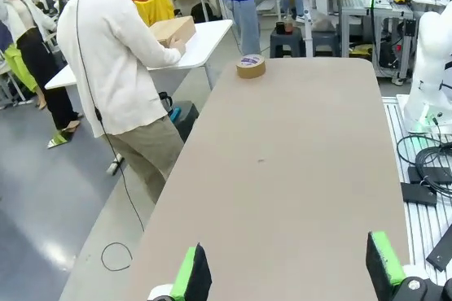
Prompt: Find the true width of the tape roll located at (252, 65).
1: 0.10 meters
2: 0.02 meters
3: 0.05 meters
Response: 1

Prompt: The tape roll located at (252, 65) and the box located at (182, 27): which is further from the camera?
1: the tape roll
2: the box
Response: 2

